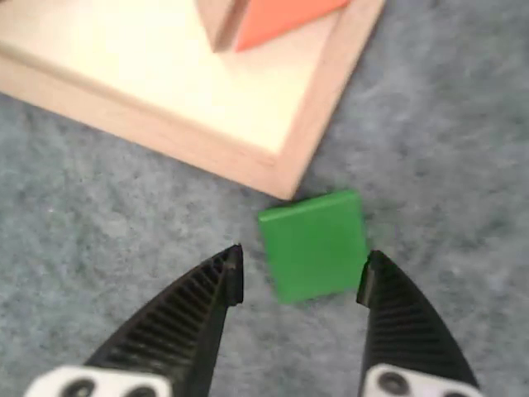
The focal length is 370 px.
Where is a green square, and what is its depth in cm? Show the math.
Position in the image: (315, 244)
Opposite edges: (267, 257), (365, 236)
Span in the image = sqrt((365 - 267)^2 + (257 - 236)^2) = 100 px
Physical span: about 3.4 cm
Distance = focal length * physical span / span in the image = 370 * 3.4 / 100 = 12.6 cm
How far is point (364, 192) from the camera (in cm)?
13.5
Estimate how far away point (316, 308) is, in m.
0.148
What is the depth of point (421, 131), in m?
0.129
